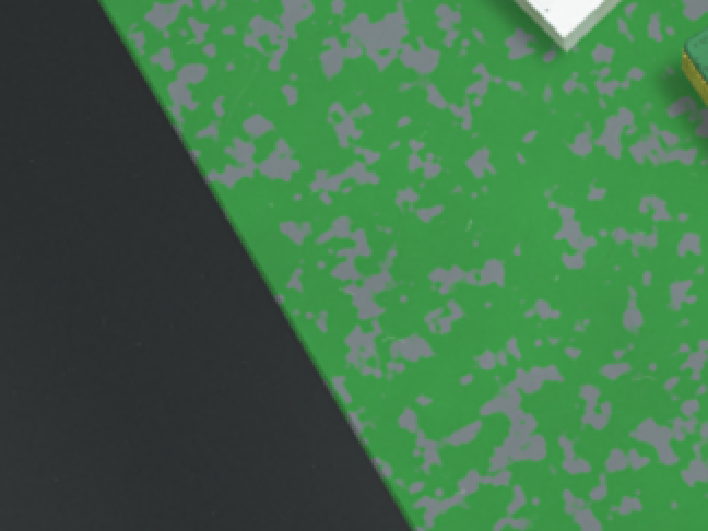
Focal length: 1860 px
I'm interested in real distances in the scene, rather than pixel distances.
* **point (503, 431) to point (92, 497) dist:** 31.2 inches
* **point (503, 431)-point (304, 376) closer to camera:** point (503, 431)
* **depth to point (698, 313):** 28.6 inches
* **point (92, 497) z-depth:** 57.9 inches
